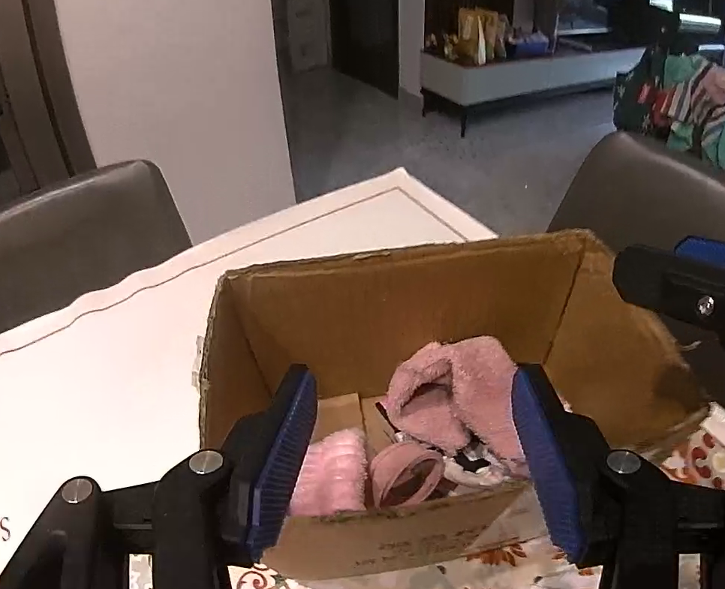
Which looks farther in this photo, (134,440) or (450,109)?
(450,109)

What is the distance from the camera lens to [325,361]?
31.4 centimetres

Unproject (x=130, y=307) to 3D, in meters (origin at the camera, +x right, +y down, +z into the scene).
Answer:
(-0.253, 0.018, 0.457)

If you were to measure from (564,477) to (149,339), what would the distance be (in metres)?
0.427

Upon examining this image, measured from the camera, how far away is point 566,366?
317mm

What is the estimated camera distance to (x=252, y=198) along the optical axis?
4.713 ft

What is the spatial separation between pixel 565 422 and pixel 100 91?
50.18 inches

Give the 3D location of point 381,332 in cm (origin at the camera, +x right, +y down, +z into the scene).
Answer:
(1.2, 2.4, 29.9)

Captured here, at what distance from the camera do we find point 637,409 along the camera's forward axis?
226 mm

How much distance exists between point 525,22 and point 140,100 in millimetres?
2316

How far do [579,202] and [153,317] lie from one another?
0.481 m

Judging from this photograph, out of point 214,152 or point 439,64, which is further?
point 439,64

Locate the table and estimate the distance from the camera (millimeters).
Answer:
(67, 386), 383 millimeters

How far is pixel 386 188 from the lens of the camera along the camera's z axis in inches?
23.15

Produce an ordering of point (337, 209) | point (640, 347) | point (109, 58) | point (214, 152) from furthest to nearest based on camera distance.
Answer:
point (214, 152), point (109, 58), point (337, 209), point (640, 347)

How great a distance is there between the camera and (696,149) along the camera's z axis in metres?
0.988

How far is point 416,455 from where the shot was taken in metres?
0.260

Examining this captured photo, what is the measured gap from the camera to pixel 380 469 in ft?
0.858
